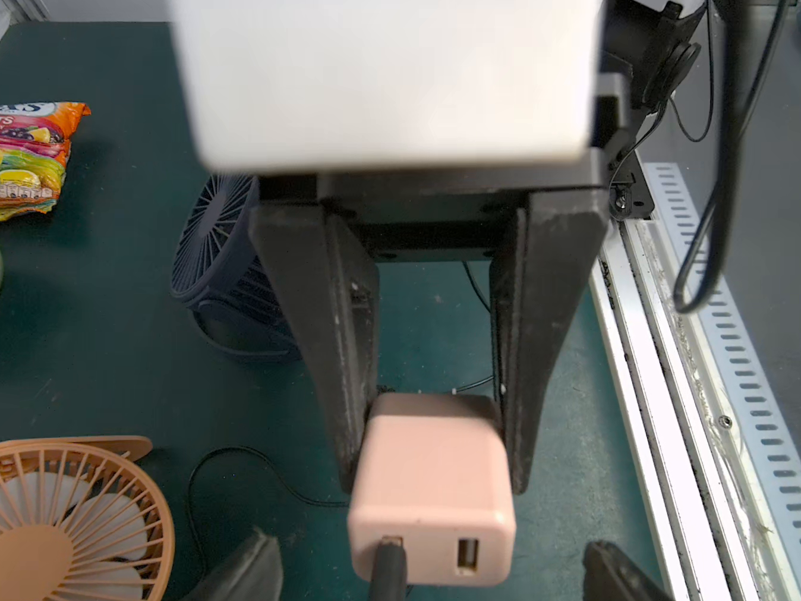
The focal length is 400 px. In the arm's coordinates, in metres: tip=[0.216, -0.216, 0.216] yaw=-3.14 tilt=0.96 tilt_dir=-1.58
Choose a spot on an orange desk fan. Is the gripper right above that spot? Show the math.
Orange desk fan: at (19, 550)
Spot straight below the gripper: (432, 562)
Offset right in the picture ≈ -0.201 m
Offset up in the picture ≈ 0.006 m
Picture right, in the arm's axes = (cos(yaw), sin(yaw)) = (cos(-3.14), sin(-3.14)) = (-1.000, -0.002)
Picture up, in the arm's axes = (-sin(yaw), cos(yaw)) = (0.002, -1.000)
Move = offset right · picture right + offset up · picture up = -0.201 · (-1.000, -0.002) + 0.006 · (0.002, -1.000) = (0.201, -0.006) m
New position = tip + move = (0.216, -0.216) + (0.201, -0.006) = (0.417, -0.222) m
Length of the move = √(0.201² + (-0.006)²) = 0.201 m
Lined up (within 0.02 m)? 0.201 ≥ 0.02, so no
